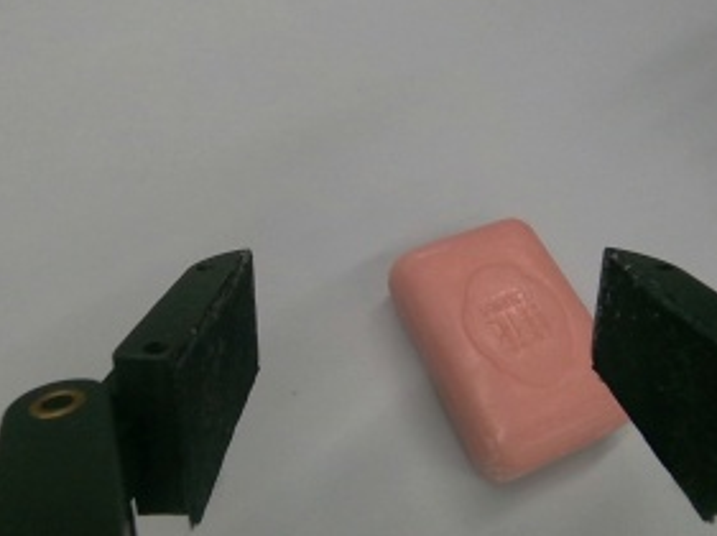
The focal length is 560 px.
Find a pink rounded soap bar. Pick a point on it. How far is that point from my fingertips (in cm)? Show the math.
Where the fingertips would meet: at (414, 292), depth ≈ 11.4 cm
Pink rounded soap bar: at (509, 343), depth ≈ 16.7 cm
Forward = object depth - fingertip depth = 16.7 - 11.4 = 5.3 cm
Right of the fingertips ≈ 3.3 cm
Down from the fingertips ≈ 1.9 cm
Straight-line distance = sqrt(forward^2 + right^2 + down^2) = sqrt(5.3^2 + 3.3^2 + 1.9^2) = 6.5 cm
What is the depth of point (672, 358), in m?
0.08
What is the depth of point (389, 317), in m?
0.20
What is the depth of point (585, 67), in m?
0.27
